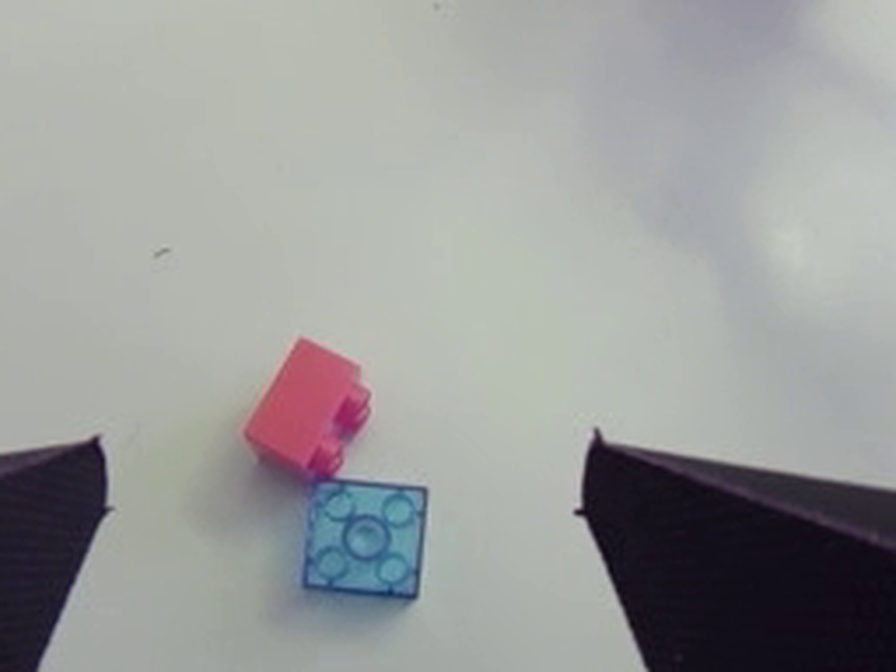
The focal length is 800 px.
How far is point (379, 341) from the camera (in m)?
0.246
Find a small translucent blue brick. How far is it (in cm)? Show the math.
Pixel: (369, 519)
Edge pixels: (310, 532), (421, 543)
Size in the image = √((421 − 310)² + (543 − 532)²) = 112 px
Real size ≈ 3.0 cm
Depth = focal length × real size / size in the image = 800 × 3.0 / 112 = 21.4 cm
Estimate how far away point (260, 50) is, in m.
0.300
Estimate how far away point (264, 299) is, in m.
0.254
